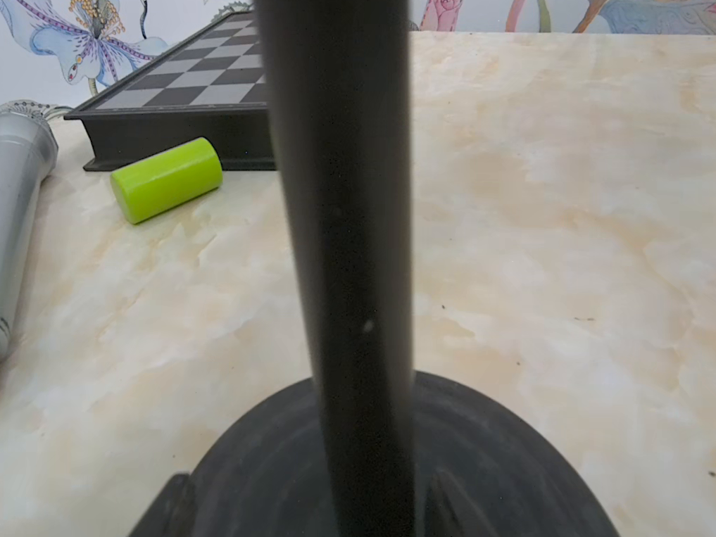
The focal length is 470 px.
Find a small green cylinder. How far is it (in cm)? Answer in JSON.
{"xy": [171, 177], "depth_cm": 26.8}
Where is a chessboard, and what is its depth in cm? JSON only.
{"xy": [199, 92], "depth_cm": 33.3}
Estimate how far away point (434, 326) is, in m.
0.184
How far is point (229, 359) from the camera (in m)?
0.183
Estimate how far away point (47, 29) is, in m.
0.470
